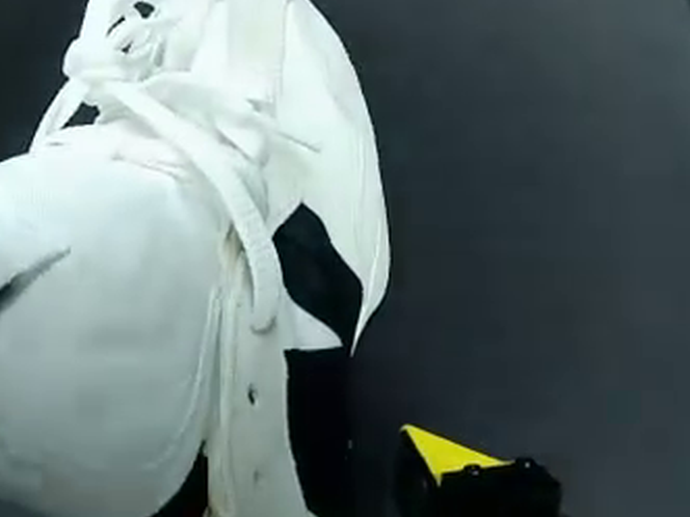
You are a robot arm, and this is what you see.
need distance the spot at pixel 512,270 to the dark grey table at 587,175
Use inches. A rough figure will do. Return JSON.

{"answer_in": 3}

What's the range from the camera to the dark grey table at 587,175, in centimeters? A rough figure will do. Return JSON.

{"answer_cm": 20}

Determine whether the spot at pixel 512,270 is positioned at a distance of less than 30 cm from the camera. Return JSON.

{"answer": true}

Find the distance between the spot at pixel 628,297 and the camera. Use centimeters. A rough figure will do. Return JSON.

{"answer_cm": 19}

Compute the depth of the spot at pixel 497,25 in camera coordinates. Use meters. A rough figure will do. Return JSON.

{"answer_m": 0.20}

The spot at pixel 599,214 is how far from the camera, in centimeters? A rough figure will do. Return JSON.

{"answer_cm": 20}

